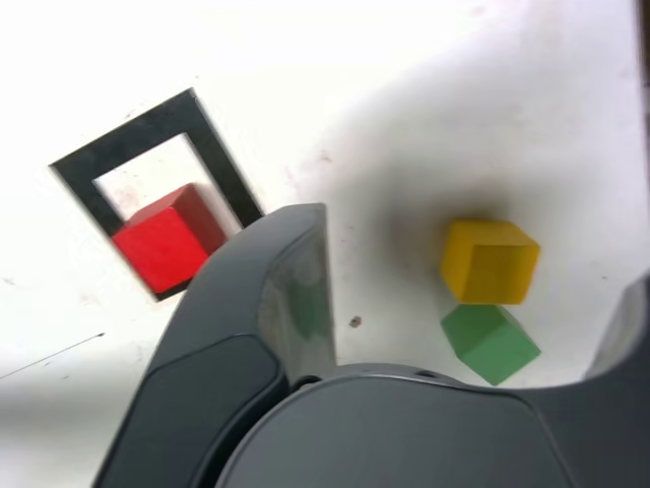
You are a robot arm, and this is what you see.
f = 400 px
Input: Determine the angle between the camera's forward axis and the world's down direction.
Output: 26 degrees
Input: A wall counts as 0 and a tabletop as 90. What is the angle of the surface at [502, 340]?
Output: 88 degrees
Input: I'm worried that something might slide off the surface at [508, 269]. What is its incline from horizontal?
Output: 2 degrees
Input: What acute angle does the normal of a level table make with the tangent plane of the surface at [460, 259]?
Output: 1 degree
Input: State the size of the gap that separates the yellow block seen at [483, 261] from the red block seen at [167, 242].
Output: 13.8 cm
